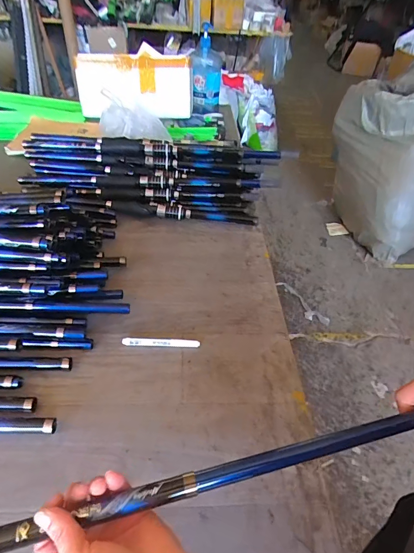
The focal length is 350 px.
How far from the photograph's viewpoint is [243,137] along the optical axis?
2.719m

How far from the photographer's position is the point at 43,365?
51.1 centimetres

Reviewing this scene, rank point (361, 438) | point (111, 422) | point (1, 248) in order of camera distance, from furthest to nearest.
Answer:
point (1, 248)
point (111, 422)
point (361, 438)

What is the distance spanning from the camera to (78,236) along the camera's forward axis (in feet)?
2.058

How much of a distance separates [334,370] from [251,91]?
6.681ft

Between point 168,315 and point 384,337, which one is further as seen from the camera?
point 384,337

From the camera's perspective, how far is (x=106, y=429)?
18.10 inches

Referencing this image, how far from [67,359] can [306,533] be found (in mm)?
379

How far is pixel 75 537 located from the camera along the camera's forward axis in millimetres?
258

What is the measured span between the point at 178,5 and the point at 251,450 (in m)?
2.614

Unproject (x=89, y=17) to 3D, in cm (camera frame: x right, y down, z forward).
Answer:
(-72.2, -158.8, 220.1)

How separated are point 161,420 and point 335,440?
234 millimetres

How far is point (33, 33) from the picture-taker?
7.326 feet

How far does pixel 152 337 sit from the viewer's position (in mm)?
567

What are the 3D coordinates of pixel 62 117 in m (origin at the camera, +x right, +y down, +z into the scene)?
(-0.439, -0.483, 1.081)

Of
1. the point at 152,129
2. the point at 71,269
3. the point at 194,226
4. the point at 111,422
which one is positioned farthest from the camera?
the point at 152,129

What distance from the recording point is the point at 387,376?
143.7cm

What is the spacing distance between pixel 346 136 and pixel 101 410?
2.219 metres

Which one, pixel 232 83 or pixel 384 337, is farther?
pixel 232 83

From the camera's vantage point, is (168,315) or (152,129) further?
(152,129)

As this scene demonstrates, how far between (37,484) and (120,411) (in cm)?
12.3

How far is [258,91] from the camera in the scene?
2.590 metres

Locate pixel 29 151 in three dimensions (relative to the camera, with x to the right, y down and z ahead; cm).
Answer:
(-40.8, -28.5, 81.4)
